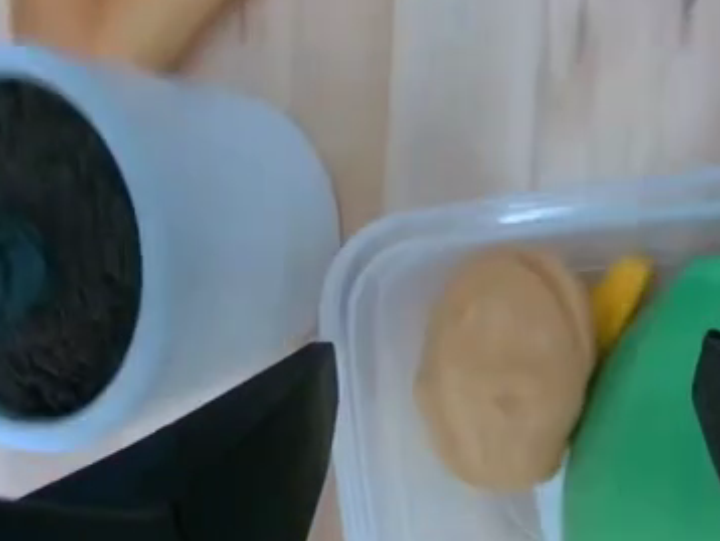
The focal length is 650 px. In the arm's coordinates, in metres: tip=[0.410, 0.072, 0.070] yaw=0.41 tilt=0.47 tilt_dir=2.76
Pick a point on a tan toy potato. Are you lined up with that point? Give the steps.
Tan toy potato: pixel (509, 354)
Going straight down, the gripper lands at: (552, 337)
Gap right in the image ≈ -0.010 m
Gap up in the image ≈ -0.005 m
Image right, in the arm's axes = (cos(yaw), sin(yaw)) = (cos(0.41), sin(0.41)) = (0.917, 0.399)
Image up, in the arm's axes = (-sin(yaw), cos(yaw)) = (-0.399, 0.917)
Move = gap right × image right + gap up × image up = -0.010 × (0.917, 0.399) + (-0.005) × (-0.399, 0.917) = (-0.007, -0.009) m
Goal = tip + move = (0.410, 0.072) + (-0.007, -0.009) = (0.403, 0.063) m
Length of the move = √((-0.007)² + (-0.009)²) = 0.011 m
Lined up (within 0.02 m)? 0.011 < 0.02, so yes
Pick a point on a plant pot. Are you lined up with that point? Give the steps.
Plant pot: pixel (218, 165)
Going straight down, the gripper lands at: (552, 337)
Gap right in the image ≈ -0.076 m
Gap up in the image ≈ 0.038 m
Image right, in the arm's axes = (cos(yaw), sin(yaw)) = (cos(0.41), sin(0.41)) = (0.917, 0.399)
Image up, in the arm's axes = (-sin(yaw), cos(yaw)) = (-0.399, 0.917)
Move = gap right × image right + gap up × image up = -0.076 × (0.917, 0.399) + 0.038 × (-0.399, 0.917) = (-0.085, 0.005) m
Goal = tip + move = (0.410, 0.072) + (-0.085, 0.005) = (0.325, 0.077) m
Length of the move = √((-0.085)² + 0.005²) = 0.085 m
Lined up (within 0.02 m)? 0.085 ≥ 0.02, so no
